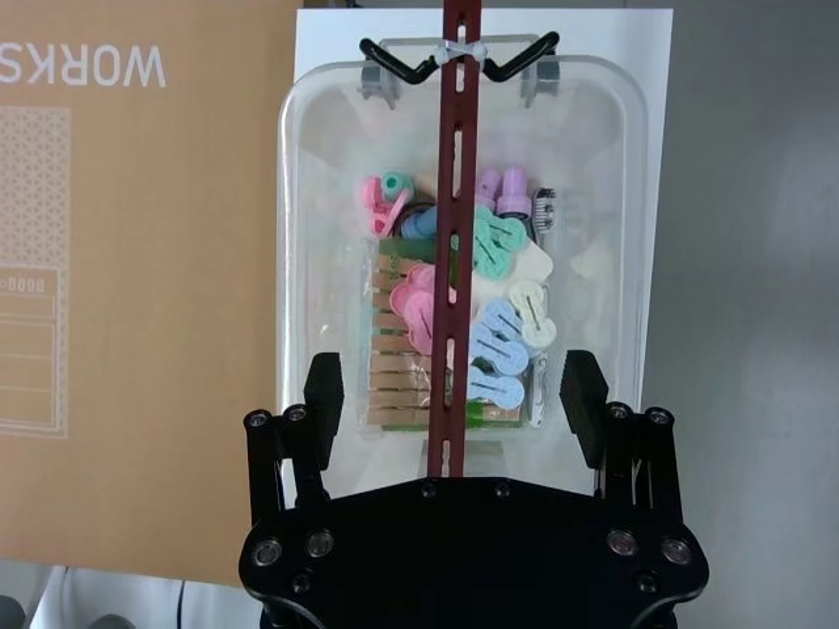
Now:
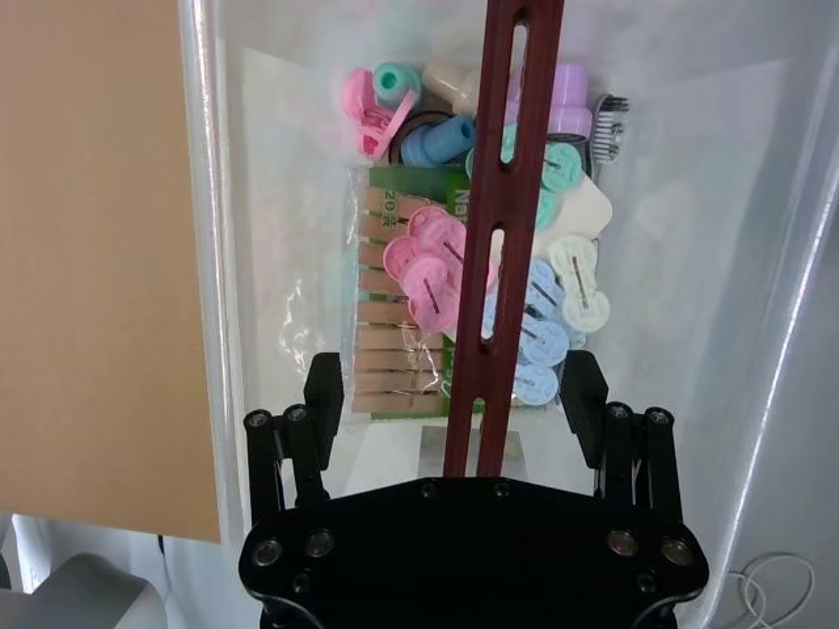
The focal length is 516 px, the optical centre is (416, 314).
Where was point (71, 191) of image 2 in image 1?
[152, 275]
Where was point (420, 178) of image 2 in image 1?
[415, 247]
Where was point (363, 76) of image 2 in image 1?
[375, 181]
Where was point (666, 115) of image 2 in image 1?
[583, 199]
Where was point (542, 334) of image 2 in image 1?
[508, 351]
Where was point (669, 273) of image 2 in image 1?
[604, 311]
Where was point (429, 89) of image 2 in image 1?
[420, 190]
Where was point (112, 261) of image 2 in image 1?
[177, 327]
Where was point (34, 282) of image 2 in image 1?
[113, 347]
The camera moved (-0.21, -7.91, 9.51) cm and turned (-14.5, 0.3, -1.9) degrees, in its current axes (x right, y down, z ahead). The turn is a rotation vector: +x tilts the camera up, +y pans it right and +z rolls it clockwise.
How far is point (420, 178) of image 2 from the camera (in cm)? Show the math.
In image 1: (415, 247)
Lens distortion: small
Without the rotation = (415, 247) rotated by (14.5, -0.3, 1.9) degrees = (417, 107)
Parallax in y = 107 - 178 = -71 px
Pixels from centre = 107 - 314 = -207 px
Depth = (focal length * move down - pixels from centre * move ahead) / parallax = (516 * (-7.91) - (-207) * 9.51) / (-71) = (-4081.56 - (-1968.57)) / (-71) = -2112.99 / (-71) = 29.8 cm
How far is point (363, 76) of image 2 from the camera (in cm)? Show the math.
In image 1: (375, 181)
Lens distortion: small
Without the rotation = (375, 181) rotated by (14.5, -0.3, 1.9) degrees = (375, 27)
Parallax in y = 27 - 76 = -49 px
Pixels from centre = 27 - 314 = -287 px
Depth = (focal length * move down - pixels from centre * move ahead) / parallax = (516 * (-7.91) - (-287) * 9.51) / (-49) = (-4081.56 - (-2729.37)) / (-49) = -1352.19 / (-49) = 27.6 cm
